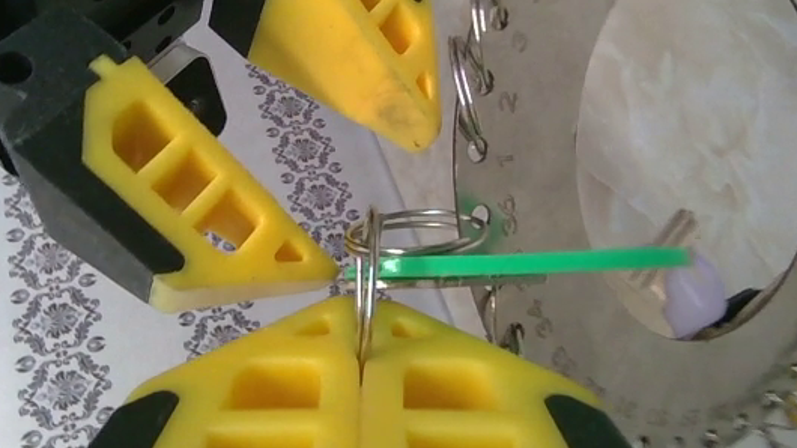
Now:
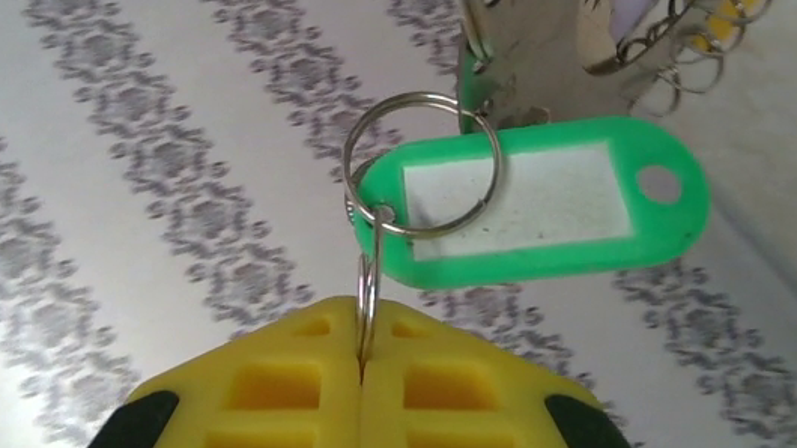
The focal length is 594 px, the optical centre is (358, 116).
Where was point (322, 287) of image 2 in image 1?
out of view
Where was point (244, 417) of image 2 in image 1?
on the gripper
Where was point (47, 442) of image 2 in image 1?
out of view
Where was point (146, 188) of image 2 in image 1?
[26, 340]
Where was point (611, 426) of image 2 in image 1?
on the gripper
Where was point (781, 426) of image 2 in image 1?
out of view
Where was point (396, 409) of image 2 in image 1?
on the gripper
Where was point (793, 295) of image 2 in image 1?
out of view
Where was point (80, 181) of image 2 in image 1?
out of view
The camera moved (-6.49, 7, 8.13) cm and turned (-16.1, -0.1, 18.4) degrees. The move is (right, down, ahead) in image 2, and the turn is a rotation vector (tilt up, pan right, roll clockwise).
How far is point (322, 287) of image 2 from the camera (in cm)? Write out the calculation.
Match in image 1: out of view, so can't triangulate
Estimated depth ~ 45.9 cm
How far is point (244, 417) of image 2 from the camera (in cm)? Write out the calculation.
Match in image 1: it moves with the camera, so can't triangulate
Estimated depth ~ 6.0 cm
